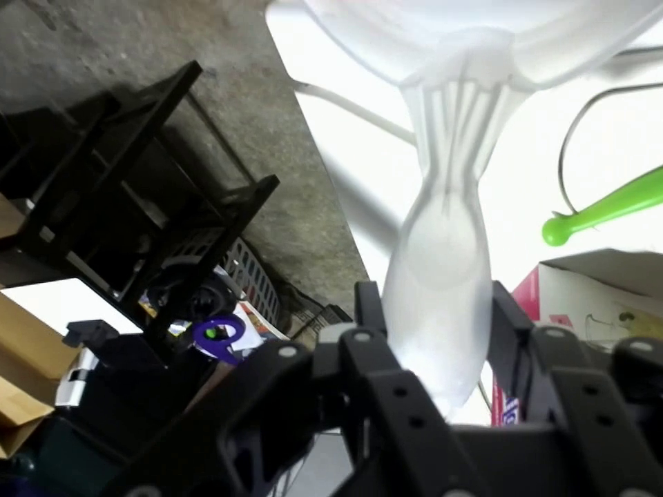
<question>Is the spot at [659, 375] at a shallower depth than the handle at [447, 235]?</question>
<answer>Yep</answer>
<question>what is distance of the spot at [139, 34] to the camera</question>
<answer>Depth: 130.8 cm.</answer>
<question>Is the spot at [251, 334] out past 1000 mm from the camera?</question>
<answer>Yep</answer>
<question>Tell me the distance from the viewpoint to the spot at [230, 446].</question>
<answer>It's about 9.0 cm away.</answer>
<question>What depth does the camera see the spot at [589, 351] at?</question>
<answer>Looks like 12.6 cm.</answer>
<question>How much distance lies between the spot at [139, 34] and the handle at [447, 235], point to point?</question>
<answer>Somewhere around 138.4 cm.</answer>
